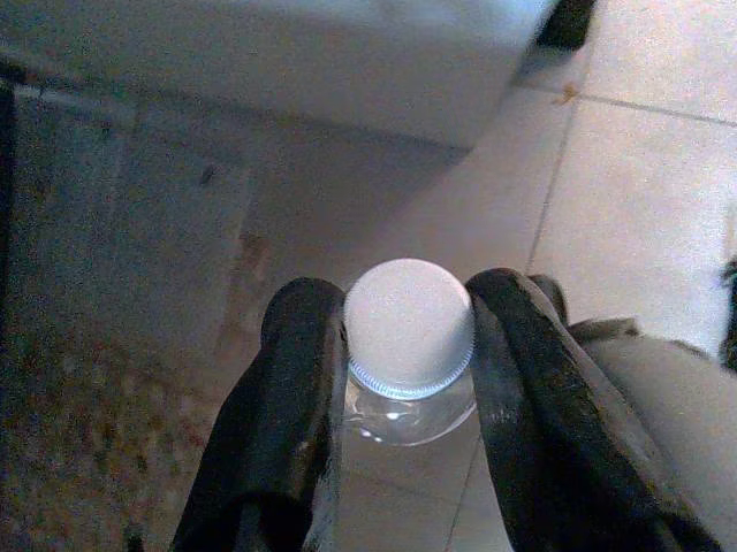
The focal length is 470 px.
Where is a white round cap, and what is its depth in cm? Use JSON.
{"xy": [408, 307], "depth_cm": 9.5}
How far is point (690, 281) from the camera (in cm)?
59.0
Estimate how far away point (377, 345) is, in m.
0.095
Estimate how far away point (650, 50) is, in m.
0.578
